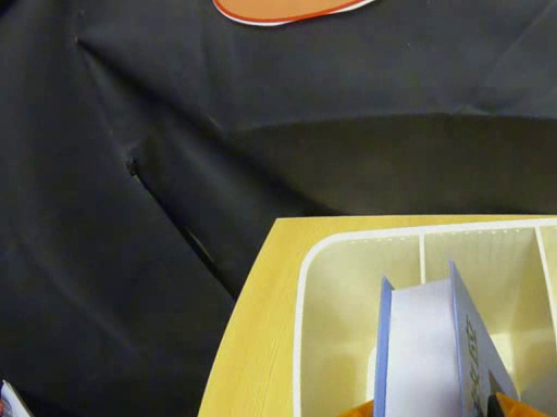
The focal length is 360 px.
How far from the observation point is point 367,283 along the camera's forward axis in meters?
0.254

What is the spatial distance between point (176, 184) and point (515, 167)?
551mm

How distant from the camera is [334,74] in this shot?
1.237ft

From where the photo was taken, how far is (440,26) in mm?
290

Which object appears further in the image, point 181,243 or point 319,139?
point 181,243

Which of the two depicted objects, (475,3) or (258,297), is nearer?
(475,3)

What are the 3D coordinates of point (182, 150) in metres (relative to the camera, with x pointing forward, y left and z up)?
(0.565, 0.172, 0.111)

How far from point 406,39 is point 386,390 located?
1.197 feet

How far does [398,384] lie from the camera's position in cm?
10.5

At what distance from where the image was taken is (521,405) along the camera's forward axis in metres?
0.087

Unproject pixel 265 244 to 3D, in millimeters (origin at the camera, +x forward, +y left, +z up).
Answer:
(562, 21, -65)

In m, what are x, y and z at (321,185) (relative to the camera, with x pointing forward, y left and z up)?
(0.507, -0.062, 0.038)

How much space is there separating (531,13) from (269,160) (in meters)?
0.397

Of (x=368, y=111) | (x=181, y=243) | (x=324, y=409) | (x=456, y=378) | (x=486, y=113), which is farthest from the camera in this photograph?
(x=181, y=243)

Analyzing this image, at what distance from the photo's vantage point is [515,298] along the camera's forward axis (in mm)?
229

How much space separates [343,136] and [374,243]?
241 mm

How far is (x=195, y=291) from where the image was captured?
72.1 centimetres

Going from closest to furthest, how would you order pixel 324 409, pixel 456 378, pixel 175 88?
pixel 456 378, pixel 324 409, pixel 175 88

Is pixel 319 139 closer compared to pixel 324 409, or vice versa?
pixel 324 409

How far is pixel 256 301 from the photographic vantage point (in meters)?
0.476

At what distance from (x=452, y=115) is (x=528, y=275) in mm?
232

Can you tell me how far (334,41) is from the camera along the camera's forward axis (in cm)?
35.1

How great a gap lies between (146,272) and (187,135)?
0.984 ft
